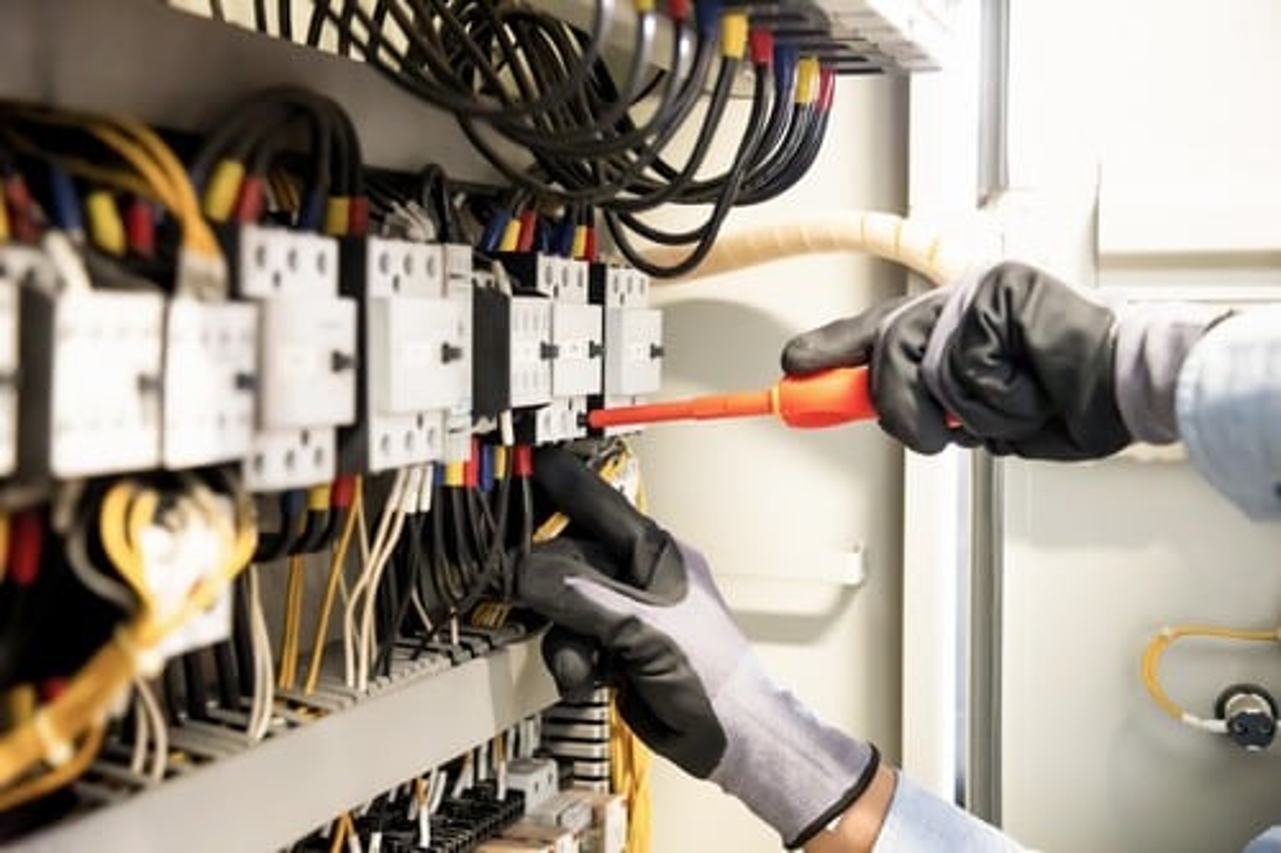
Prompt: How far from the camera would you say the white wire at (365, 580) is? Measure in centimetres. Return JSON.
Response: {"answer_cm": 78}

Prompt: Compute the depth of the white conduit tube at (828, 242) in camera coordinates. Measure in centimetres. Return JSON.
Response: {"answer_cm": 105}

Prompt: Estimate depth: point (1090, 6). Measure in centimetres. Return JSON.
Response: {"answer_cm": 105}

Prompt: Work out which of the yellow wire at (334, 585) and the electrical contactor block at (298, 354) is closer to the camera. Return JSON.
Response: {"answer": "electrical contactor block"}

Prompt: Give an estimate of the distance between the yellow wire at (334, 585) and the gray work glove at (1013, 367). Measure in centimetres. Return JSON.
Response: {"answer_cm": 28}

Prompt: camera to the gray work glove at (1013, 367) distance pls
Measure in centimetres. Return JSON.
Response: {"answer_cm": 81}

